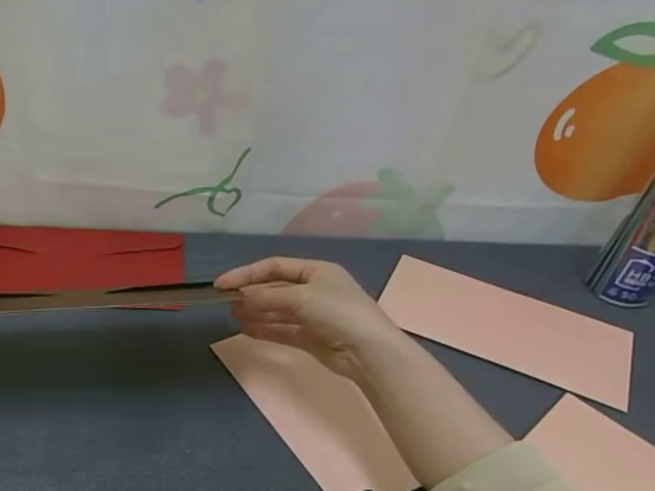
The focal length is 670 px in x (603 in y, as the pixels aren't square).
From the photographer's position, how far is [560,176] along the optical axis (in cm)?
67.9

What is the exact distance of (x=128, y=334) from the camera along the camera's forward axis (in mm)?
528

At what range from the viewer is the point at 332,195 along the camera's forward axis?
65.5 cm

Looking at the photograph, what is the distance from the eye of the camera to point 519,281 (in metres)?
0.687

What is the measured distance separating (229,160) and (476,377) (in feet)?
0.975

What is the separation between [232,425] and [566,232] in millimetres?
426

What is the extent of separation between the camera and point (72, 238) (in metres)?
0.609

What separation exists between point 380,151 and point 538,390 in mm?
264

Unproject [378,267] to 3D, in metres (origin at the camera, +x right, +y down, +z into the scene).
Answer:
(0.049, 0.025, 0.678)

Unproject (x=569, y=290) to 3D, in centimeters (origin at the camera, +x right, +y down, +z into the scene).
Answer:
(22.9, 5.1, 68.4)

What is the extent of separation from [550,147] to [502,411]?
0.890 ft

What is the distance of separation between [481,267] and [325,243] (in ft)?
0.513

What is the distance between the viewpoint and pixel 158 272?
60.8cm

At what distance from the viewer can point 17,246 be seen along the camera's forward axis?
59.5 centimetres

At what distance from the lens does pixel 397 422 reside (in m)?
0.399

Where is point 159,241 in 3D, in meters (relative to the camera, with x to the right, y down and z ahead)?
(-0.160, -0.005, 0.629)

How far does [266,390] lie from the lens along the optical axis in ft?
1.679
